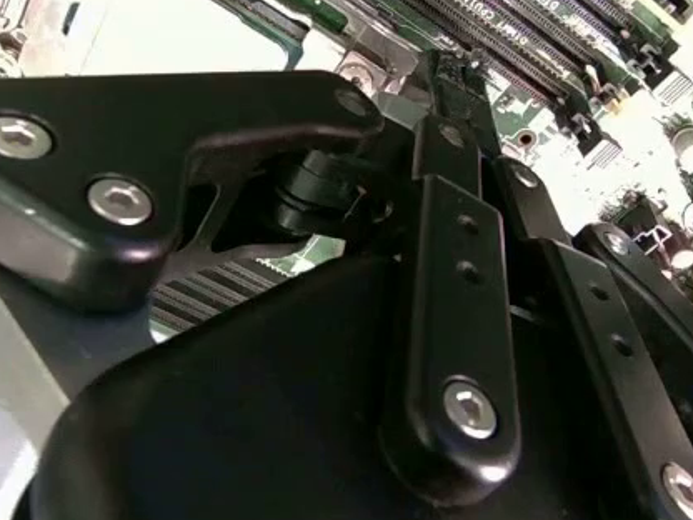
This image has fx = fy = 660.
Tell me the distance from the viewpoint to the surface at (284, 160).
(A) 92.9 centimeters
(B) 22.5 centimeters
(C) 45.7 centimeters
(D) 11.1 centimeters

D

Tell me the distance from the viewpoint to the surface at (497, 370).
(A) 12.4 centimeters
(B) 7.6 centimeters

B

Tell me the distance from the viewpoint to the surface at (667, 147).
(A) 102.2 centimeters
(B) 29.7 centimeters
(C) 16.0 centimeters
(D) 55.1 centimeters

C

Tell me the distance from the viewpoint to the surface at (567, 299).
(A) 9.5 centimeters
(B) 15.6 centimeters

A

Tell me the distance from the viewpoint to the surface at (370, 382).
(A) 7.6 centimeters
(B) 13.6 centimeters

A

